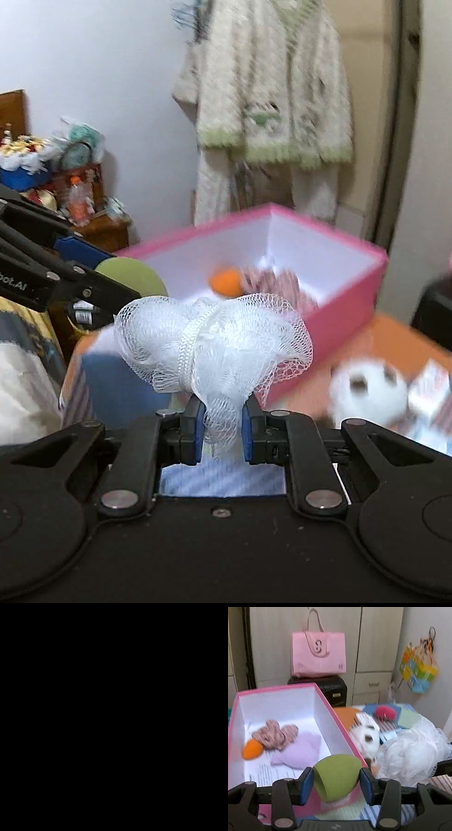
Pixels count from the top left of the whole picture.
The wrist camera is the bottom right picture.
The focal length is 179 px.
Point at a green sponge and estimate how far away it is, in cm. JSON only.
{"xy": [336, 777], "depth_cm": 14.5}
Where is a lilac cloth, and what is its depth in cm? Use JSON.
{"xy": [299, 753], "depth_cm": 35.0}
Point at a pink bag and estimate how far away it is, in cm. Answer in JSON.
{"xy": [318, 652], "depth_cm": 96.0}
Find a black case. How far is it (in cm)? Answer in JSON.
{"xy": [333, 687], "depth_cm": 101.6}
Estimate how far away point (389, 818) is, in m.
0.062
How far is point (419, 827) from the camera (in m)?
0.051
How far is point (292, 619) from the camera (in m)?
0.884
